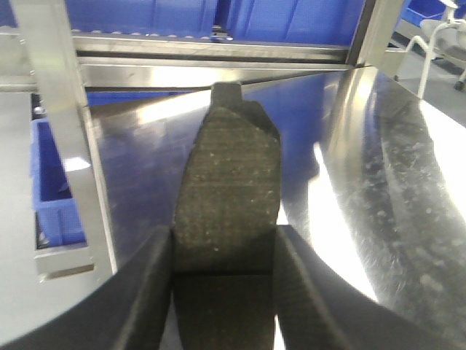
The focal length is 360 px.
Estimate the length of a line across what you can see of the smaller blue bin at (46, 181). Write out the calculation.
True span ≈ 30.1 cm
Opposite edges: (32, 138), (67, 243)
Apparent span = √((67 − 32)² + (243 − 138)²) = 111 px
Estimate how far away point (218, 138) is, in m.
0.115
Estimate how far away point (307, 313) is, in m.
0.077
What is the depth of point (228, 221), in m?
0.113
